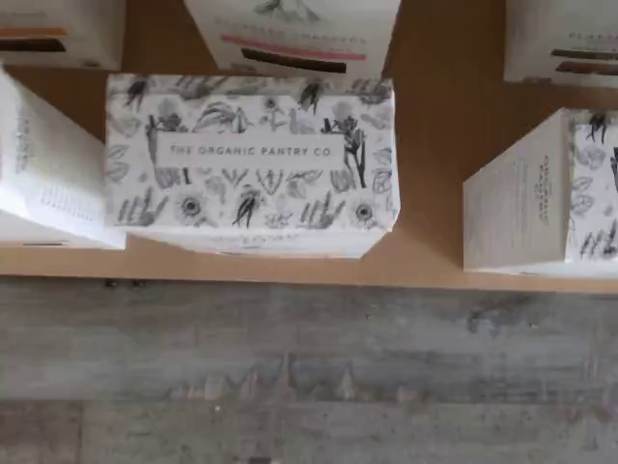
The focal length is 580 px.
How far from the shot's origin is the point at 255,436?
1.556 ft

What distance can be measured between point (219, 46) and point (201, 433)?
29.9 cm

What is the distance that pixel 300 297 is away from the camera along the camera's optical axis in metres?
0.489

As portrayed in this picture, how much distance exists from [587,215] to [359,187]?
3.59 inches

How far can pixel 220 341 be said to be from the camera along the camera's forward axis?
48.4 centimetres

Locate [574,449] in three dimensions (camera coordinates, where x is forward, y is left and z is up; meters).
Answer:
(0.473, -0.207, -0.166)

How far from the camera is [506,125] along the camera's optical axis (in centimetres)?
42.8

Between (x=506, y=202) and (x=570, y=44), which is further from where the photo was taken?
(x=570, y=44)

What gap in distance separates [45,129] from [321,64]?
7.12 inches

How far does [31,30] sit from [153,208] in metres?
0.206

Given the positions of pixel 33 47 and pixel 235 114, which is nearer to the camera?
pixel 235 114

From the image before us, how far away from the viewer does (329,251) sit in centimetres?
35.0

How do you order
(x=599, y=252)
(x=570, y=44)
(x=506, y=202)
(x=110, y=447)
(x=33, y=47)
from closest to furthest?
1. (x=599, y=252)
2. (x=506, y=202)
3. (x=570, y=44)
4. (x=33, y=47)
5. (x=110, y=447)

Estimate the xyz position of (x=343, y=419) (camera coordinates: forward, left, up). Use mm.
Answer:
(476, -21, -144)

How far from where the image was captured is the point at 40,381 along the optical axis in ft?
1.575

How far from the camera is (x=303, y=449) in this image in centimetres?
47.3

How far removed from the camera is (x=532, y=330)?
0.485 metres

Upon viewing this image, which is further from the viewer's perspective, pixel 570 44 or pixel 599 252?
pixel 570 44

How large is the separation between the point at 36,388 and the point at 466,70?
0.422 metres

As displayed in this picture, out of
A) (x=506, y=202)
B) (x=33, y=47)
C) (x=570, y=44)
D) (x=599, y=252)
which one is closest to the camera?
(x=599, y=252)

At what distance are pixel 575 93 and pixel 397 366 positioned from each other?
0.819ft

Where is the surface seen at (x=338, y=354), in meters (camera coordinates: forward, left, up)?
(0.483, -0.017, -0.093)

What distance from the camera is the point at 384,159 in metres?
0.236
